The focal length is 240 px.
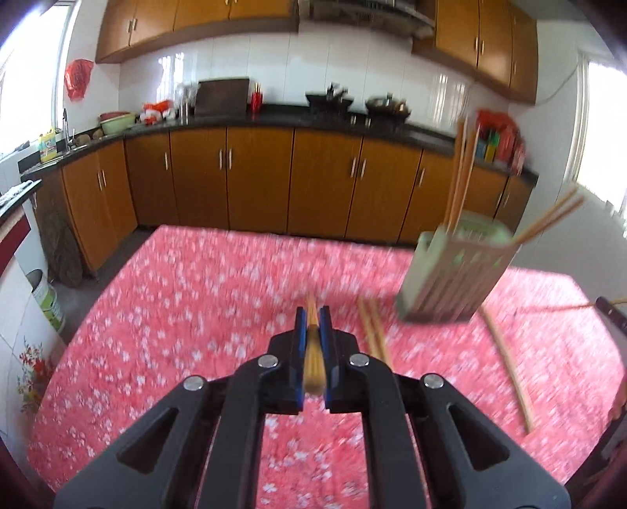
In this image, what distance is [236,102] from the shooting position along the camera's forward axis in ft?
4.603

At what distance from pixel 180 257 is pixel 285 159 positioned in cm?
102.7

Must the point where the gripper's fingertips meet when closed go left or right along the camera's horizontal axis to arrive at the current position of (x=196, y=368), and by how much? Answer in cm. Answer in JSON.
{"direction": "left", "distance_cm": 11.8}

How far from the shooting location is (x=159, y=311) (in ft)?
0.829

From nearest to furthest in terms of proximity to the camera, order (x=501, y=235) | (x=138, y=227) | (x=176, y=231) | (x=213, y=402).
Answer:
(x=213, y=402) < (x=501, y=235) < (x=176, y=231) < (x=138, y=227)

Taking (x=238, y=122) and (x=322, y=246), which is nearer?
(x=322, y=246)

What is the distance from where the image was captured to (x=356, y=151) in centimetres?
120.6

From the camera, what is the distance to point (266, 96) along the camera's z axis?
1.445 metres

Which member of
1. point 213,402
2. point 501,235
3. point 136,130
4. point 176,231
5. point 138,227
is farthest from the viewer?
point 138,227

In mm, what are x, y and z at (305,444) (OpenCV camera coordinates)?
(-6, 163, 160)

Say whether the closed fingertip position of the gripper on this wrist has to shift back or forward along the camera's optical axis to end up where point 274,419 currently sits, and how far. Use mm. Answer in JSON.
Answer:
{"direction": "forward", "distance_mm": 47}

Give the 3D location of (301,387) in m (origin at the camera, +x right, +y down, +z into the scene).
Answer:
(-0.004, 0.043, 0.070)

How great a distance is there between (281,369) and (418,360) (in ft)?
0.751

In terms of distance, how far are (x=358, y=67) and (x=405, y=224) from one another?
1196 mm

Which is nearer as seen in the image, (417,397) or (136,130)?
(417,397)

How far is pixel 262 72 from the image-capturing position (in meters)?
1.331

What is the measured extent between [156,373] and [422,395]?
24.4 cm

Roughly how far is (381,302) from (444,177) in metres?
1.319

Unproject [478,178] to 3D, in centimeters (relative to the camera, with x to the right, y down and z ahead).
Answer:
(110.0, -51.2, 126.2)

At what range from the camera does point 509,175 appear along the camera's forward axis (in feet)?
4.014

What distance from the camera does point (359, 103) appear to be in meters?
1.488

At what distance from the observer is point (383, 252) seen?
0.418 metres

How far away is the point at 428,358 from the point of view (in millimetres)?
244

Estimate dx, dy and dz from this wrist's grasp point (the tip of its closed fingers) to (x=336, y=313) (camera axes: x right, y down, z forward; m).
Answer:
(0.029, 0.038, 0.164)

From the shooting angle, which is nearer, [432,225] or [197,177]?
[197,177]

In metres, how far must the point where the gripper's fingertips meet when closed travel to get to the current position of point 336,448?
0.138

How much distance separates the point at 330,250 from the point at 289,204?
104.4 cm
